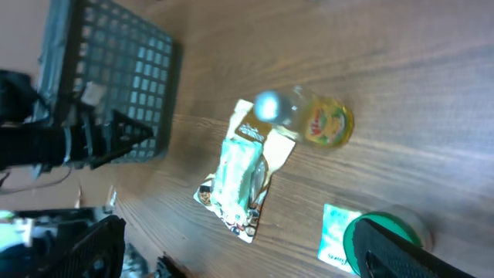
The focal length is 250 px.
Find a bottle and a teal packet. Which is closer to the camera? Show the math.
Bottle: at (309, 116), depth ≈ 26.6 cm
Teal packet: at (338, 217), depth ≈ 31.2 cm
Depths: 26.6 < 31.2
Closer: bottle
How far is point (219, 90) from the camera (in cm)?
55.7
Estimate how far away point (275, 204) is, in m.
0.42
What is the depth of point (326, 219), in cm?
32.2
